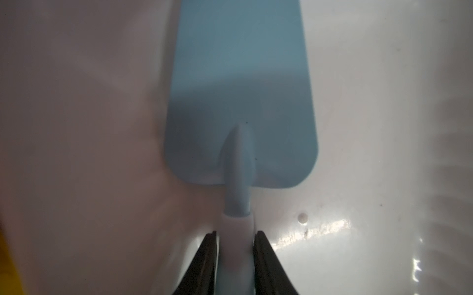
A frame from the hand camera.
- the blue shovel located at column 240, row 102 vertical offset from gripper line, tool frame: 6.7 centimetres up
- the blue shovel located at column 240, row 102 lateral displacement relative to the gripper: 0.3 centimetres right
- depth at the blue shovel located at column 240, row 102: 9.0 centimetres
